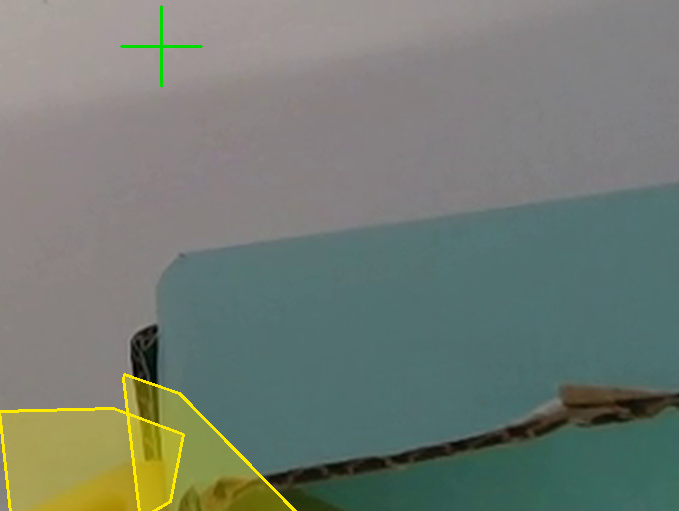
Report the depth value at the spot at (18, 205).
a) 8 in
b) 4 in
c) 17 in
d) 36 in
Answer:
a
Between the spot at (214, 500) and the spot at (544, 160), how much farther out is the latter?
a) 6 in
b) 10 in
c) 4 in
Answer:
a
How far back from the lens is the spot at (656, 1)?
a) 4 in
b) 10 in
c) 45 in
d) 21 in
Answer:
b
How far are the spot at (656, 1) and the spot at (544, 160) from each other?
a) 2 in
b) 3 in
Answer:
a
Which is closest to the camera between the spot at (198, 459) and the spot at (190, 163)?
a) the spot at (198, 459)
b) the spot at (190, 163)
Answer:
a
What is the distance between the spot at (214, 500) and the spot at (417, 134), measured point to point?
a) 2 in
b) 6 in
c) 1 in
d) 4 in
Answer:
b
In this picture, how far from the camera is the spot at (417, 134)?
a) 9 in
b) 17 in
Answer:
a
